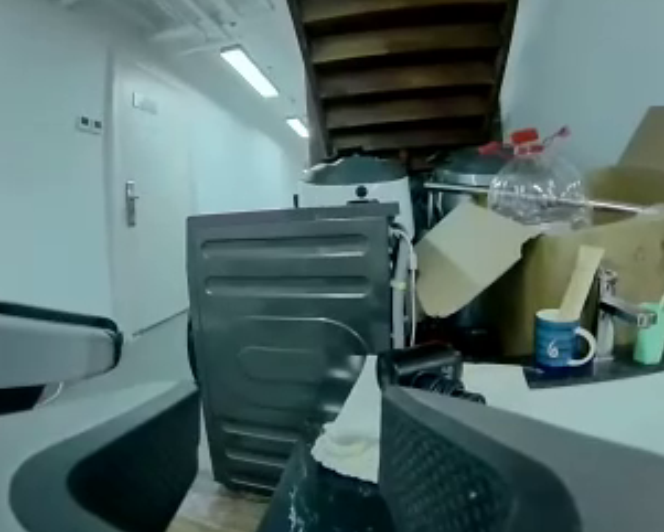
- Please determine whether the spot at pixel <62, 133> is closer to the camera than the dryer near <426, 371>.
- No.
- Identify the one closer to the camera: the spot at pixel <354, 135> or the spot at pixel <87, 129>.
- The spot at pixel <87, 129>.
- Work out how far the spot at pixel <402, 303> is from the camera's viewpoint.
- 0.74 m.
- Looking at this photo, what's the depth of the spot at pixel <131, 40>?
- 1.89 m.
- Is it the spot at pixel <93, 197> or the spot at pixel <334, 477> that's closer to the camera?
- The spot at pixel <334, 477>.
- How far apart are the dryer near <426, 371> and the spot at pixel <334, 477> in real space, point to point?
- 0.20 m.
